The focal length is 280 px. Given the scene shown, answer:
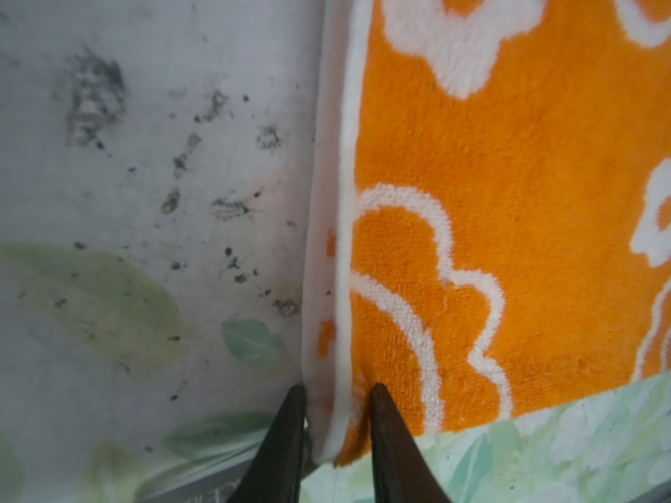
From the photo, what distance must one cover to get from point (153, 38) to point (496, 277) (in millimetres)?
114

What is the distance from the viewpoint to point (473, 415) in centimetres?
11.2

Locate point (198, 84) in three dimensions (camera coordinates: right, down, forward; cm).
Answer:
(-3.2, -3.6, 6.4)

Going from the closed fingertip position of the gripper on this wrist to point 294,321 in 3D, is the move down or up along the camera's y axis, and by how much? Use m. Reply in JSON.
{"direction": "up", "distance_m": 0.027}

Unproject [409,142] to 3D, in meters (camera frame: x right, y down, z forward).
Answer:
(0.020, -0.028, 0.077)

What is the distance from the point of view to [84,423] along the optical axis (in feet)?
0.259

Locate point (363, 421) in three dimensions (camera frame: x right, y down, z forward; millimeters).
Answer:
(9, 52, 93)

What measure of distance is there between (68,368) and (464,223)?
0.378ft

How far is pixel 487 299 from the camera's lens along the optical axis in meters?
0.099

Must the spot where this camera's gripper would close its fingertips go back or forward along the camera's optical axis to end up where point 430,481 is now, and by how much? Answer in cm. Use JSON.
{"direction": "back", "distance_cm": 3.6}

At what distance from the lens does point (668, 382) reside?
0.611ft

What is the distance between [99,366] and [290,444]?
54 mm

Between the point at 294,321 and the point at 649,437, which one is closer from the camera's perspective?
the point at 294,321

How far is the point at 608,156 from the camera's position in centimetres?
9.9

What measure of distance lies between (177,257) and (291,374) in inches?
1.96

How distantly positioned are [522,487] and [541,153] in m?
0.177

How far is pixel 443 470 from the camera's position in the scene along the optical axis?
13.6 cm

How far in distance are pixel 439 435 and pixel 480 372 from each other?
0.039 m

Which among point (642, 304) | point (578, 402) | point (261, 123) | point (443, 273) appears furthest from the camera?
point (578, 402)

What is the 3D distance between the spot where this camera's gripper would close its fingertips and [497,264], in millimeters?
70

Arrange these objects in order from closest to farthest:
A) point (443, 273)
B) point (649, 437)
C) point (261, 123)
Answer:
point (261, 123), point (443, 273), point (649, 437)

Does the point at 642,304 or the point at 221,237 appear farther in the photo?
the point at 642,304

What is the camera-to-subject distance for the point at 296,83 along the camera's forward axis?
0.070 meters

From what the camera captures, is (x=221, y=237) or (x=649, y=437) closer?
(x=221, y=237)

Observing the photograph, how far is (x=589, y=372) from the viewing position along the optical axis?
13.1 cm

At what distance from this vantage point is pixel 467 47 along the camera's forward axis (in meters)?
0.074

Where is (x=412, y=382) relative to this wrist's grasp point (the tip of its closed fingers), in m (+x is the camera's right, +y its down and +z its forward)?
(0.026, -0.006, 0.002)
